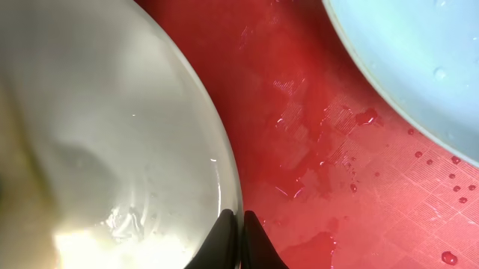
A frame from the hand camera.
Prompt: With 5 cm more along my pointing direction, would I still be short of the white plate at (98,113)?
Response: No

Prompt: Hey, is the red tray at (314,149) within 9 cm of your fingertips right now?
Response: Yes

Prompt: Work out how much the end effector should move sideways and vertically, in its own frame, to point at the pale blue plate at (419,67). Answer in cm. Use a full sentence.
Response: In the gripper's own frame, pointing the fingers straight at the pale blue plate at (419,67) calls for a shift of 5.7 cm right and 5.9 cm up.

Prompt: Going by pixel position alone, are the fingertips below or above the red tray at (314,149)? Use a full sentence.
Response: In the image, the fingertips are below the red tray at (314,149).

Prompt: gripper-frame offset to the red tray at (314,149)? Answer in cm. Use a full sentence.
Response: The hand-frame displacement from the fingertips to the red tray at (314,149) is 3.1 cm right, 2.5 cm up and 1.3 cm forward.

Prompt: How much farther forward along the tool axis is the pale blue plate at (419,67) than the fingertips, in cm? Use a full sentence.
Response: Projected onto the approach axis, the distance from the fingertips to the pale blue plate at (419,67) comes to 0.5 cm.

